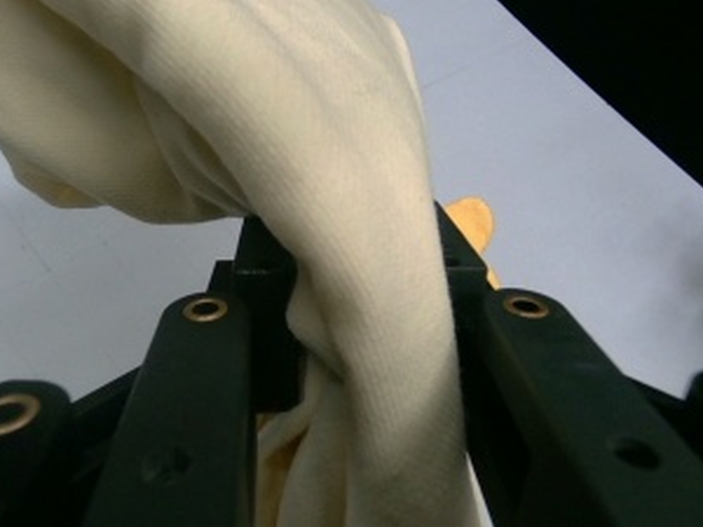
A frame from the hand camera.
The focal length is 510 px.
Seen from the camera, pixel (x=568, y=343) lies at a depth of 7.4 centimetres.
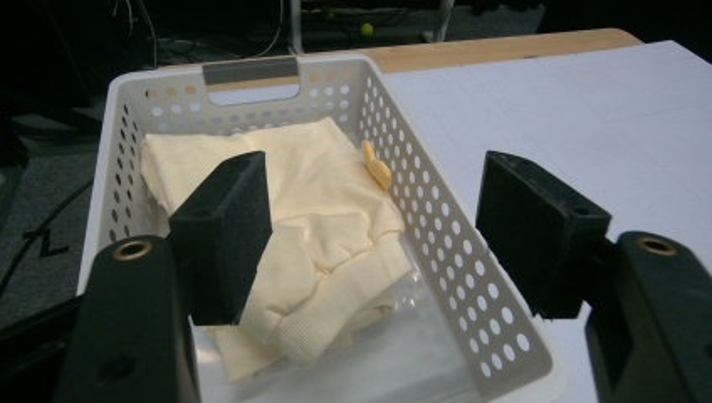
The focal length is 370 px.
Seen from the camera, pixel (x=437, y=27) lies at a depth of 177.3 centimetres.
